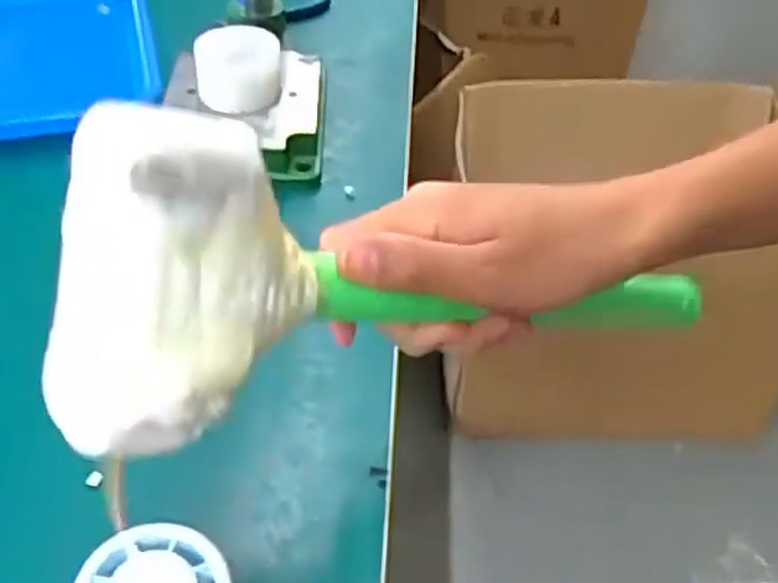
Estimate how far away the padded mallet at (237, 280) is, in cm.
34.2
